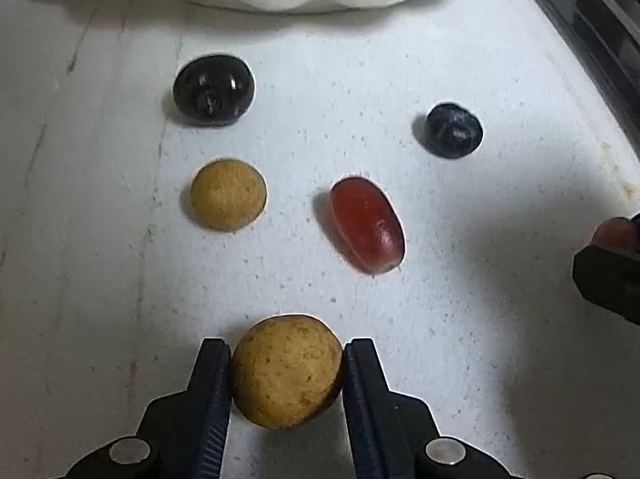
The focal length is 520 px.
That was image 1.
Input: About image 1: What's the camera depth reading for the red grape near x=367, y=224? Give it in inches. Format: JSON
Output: {"result_in": 5.9}
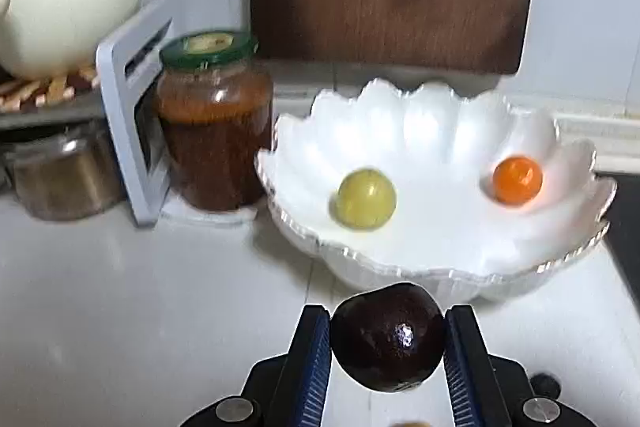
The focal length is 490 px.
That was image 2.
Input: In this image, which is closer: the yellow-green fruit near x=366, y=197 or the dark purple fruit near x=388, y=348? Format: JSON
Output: {"result": "dark purple fruit"}
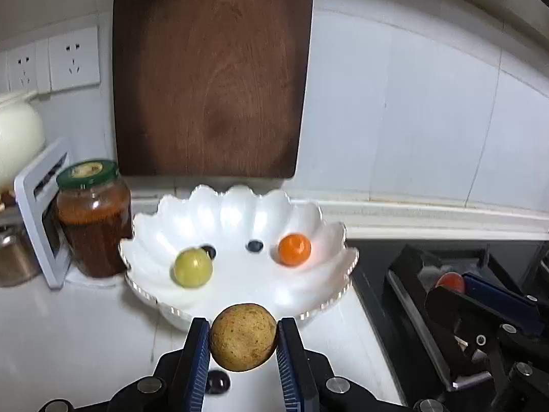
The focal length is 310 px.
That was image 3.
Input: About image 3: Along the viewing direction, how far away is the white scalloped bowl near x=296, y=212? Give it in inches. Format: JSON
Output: {"result_in": 18.1}
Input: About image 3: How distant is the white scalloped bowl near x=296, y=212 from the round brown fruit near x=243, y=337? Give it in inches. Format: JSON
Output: {"result_in": 14.6}
